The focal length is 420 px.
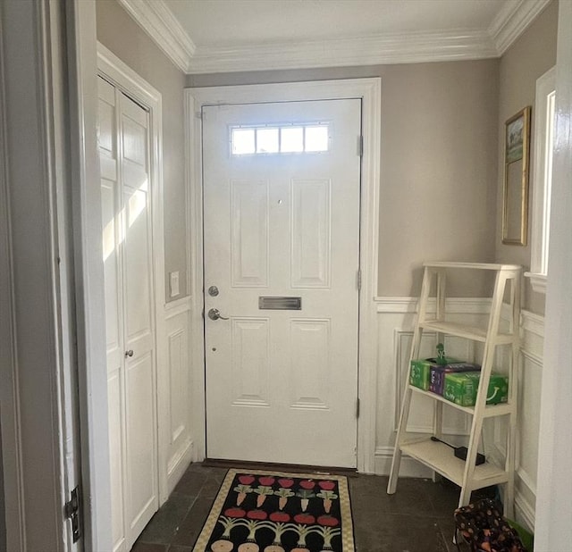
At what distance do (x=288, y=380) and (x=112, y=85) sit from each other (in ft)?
5.90

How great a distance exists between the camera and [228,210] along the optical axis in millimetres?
2512

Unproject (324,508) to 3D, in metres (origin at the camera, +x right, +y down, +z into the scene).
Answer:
(0.20, 1.20, 2.17)

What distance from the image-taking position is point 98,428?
2.38ft

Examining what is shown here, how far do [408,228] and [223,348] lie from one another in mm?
1315

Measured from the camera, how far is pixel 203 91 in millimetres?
2473

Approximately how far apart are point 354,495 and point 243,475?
65 cm

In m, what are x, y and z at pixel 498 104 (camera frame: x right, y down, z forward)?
(1.16, -0.94, 2.30)

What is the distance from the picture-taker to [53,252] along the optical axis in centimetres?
63

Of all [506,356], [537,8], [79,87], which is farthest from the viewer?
[506,356]

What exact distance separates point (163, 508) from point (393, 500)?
1.22 metres

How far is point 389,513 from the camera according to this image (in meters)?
2.16

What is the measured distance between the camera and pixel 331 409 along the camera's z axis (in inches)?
99.9

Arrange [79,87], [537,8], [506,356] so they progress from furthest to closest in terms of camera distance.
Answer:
[506,356] → [537,8] → [79,87]

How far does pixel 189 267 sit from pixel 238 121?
35.8 inches

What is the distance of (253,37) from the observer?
228 cm

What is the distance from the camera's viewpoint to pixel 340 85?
2.37 metres

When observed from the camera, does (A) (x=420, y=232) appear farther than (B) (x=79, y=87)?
Yes

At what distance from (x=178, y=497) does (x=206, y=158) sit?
75.5 inches

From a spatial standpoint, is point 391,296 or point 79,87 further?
point 391,296

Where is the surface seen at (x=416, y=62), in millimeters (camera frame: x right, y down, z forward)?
(723, -1182, 2322)

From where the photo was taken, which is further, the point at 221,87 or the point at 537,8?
the point at 221,87

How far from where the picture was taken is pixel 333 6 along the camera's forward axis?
198cm
